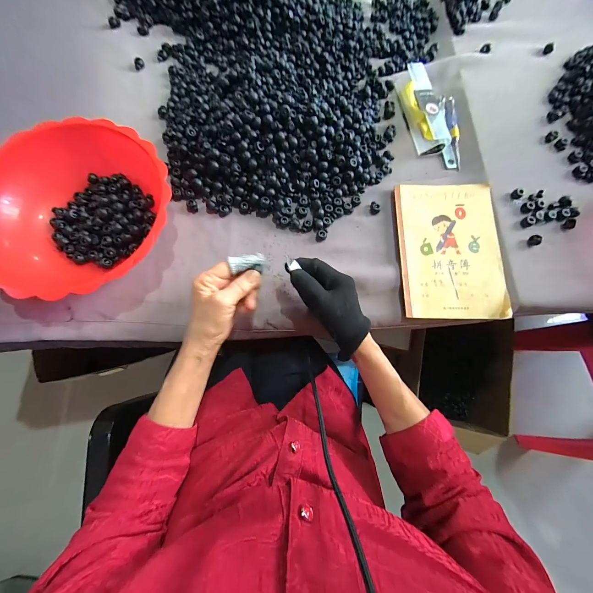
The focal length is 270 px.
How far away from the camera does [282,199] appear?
41.2 centimetres

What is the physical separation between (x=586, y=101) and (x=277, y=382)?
691mm

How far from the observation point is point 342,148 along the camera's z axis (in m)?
0.406

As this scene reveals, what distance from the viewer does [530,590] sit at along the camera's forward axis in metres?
0.211

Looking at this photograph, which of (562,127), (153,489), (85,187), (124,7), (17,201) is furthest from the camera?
(124,7)

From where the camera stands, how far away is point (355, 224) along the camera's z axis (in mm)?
418

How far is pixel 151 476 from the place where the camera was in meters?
0.285

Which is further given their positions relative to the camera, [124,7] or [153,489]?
[124,7]

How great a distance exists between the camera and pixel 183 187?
1.362 feet

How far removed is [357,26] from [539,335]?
0.820 m

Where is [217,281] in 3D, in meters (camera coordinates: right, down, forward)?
(-0.090, -0.017, 0.311)

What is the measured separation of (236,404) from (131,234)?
0.284 meters

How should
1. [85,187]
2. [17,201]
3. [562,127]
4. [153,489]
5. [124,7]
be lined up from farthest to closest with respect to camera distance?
[124,7]
[562,127]
[85,187]
[17,201]
[153,489]

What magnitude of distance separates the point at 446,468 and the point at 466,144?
48.6 centimetres

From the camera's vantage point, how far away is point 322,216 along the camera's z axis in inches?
16.02

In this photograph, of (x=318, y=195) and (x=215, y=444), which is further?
(x=318, y=195)

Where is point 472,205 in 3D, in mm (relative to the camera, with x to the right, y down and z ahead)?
(269, -140, 414)

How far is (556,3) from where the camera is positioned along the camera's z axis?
1.785ft

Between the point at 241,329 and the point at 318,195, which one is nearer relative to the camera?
the point at 241,329

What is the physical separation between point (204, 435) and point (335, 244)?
333 millimetres

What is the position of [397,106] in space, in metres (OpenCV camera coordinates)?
(0.177, -0.334, 0.475)

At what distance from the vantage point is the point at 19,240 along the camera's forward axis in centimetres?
34.1

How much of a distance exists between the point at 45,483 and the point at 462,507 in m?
1.258
